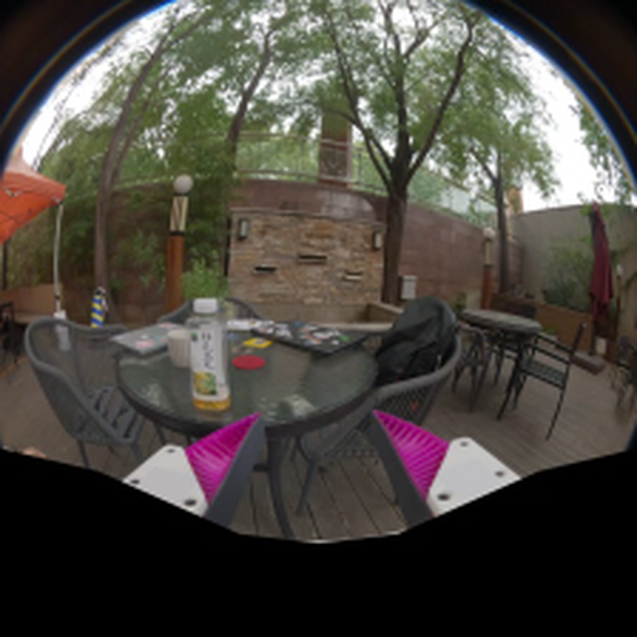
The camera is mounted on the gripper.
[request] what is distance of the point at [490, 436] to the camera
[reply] 1.20 meters
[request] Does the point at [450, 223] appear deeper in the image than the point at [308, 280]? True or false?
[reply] true
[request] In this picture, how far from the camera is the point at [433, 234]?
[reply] 4.30 meters
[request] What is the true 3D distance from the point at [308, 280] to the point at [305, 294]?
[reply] 0.22 meters
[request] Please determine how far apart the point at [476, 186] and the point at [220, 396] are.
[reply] 6.27 meters
